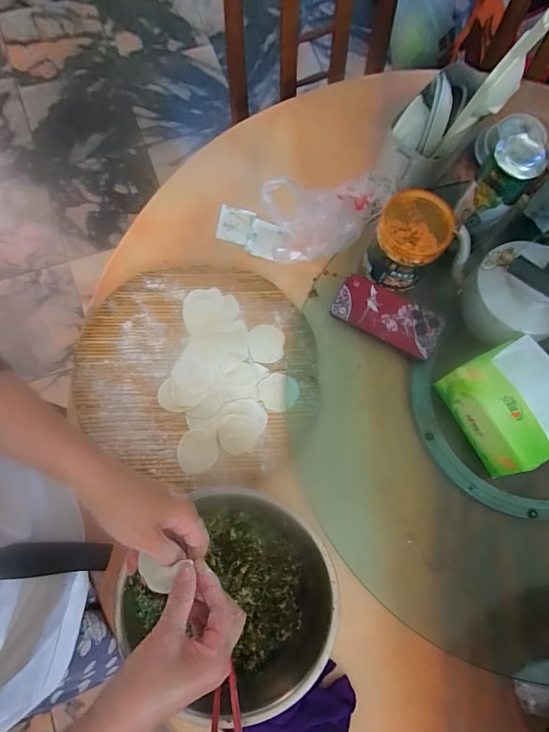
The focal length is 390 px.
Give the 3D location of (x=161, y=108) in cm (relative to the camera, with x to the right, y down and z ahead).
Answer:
(-45.5, -97.7, 175.0)

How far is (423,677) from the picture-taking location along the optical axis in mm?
447

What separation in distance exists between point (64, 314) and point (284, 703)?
1384mm

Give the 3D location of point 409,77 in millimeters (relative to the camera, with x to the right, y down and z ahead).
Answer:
(239, -502, 832)

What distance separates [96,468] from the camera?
0.30m

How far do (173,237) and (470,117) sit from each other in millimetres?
490

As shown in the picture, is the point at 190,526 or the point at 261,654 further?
the point at 261,654

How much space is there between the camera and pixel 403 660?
1.501 ft

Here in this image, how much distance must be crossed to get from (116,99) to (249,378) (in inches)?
66.58

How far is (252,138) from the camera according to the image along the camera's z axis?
777mm

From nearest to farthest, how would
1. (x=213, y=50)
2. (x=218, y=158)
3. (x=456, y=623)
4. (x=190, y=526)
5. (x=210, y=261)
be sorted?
1. (x=190, y=526)
2. (x=456, y=623)
3. (x=210, y=261)
4. (x=218, y=158)
5. (x=213, y=50)

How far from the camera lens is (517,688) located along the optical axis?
461mm

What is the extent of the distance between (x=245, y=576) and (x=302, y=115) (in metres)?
0.78

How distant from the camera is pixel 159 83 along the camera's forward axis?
5.872 feet

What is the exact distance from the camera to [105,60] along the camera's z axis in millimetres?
1817

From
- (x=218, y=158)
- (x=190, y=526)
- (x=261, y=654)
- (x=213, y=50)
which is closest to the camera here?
(x=190, y=526)

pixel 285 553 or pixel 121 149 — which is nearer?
pixel 285 553

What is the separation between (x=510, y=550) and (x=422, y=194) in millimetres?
506

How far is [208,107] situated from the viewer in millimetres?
1749

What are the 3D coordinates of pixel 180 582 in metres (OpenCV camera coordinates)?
(-0.081, 0.188, 0.304)

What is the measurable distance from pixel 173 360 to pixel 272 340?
153 mm

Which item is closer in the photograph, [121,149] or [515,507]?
[515,507]

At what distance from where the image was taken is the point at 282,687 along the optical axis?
0.38 meters
